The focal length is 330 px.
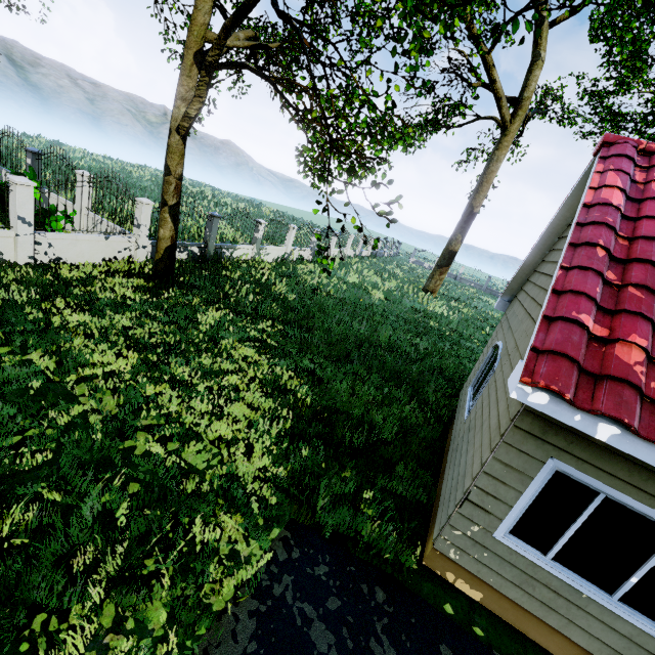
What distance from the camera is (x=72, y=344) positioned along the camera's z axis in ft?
21.4

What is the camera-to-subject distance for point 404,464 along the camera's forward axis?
6.77m

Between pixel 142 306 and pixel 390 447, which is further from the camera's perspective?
pixel 142 306

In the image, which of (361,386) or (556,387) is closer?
(556,387)

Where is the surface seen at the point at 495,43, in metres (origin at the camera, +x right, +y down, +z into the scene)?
(8.96, -15.12, 17.44)

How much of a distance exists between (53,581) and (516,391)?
5136mm

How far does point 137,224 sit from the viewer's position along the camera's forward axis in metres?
11.2

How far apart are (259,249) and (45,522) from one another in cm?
1545

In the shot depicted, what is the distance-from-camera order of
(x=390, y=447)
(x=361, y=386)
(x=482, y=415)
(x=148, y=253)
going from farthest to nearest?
(x=148, y=253) > (x=361, y=386) > (x=390, y=447) > (x=482, y=415)

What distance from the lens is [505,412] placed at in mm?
4430

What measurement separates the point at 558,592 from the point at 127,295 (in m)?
10.7

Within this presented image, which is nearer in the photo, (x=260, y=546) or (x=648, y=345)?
(x=648, y=345)

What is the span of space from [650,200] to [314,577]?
667 centimetres

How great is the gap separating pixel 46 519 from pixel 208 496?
173 centimetres

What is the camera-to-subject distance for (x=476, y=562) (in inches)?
177

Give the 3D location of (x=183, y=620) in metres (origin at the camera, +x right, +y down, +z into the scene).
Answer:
(-1.42, 2.90, 3.23)

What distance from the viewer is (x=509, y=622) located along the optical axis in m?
4.47

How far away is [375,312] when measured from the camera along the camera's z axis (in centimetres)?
1470

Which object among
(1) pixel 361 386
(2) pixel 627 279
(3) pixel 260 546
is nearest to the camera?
(2) pixel 627 279

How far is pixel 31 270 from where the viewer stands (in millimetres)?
8398

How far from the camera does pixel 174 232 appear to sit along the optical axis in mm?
9977

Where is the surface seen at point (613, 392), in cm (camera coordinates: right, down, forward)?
(275, 62, 315)

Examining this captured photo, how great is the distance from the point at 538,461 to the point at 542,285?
3587 mm
